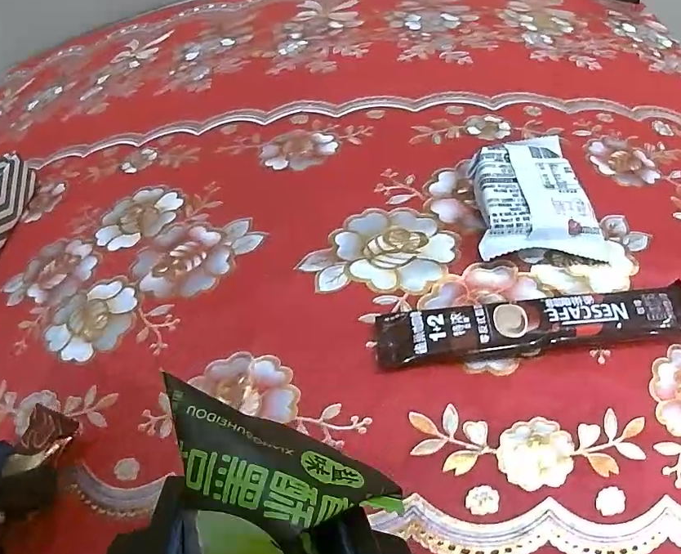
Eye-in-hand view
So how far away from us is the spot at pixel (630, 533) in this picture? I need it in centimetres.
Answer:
15 centimetres
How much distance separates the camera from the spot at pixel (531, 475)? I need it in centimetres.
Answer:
17 centimetres
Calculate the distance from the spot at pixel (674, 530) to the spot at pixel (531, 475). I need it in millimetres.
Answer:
66 millimetres
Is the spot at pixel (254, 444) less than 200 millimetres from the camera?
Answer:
Yes
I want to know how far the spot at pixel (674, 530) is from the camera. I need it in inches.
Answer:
6 inches
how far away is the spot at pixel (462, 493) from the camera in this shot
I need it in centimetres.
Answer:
17 centimetres
